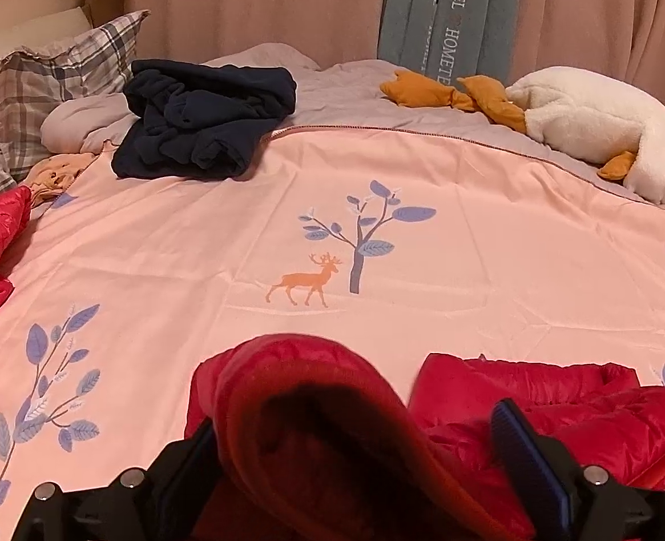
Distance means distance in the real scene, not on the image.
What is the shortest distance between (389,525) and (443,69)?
1.28m

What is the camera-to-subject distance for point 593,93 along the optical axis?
49.5 cm

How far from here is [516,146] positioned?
494 millimetres

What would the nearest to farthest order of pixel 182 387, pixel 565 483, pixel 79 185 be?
1. pixel 565 483
2. pixel 182 387
3. pixel 79 185

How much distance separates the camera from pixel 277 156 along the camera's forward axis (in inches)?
20.51

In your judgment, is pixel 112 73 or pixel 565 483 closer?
pixel 565 483

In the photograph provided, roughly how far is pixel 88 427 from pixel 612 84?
96.6 centimetres

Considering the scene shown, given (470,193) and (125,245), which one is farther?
(470,193)

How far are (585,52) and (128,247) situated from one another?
4.593ft

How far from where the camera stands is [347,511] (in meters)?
0.09

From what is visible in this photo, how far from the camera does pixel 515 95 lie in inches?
23.86

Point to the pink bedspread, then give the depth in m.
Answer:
[455,224], 0.420 m

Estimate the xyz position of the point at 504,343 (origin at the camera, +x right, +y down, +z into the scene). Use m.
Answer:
(0.147, 0.060, 0.270)

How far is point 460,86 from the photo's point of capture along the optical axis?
3.450ft

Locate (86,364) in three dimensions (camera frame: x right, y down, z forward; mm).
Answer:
(-211, 72, 237)

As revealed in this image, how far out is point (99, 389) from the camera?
0.22 metres

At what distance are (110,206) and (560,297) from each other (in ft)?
1.93

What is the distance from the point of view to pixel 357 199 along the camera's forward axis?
1.491 ft
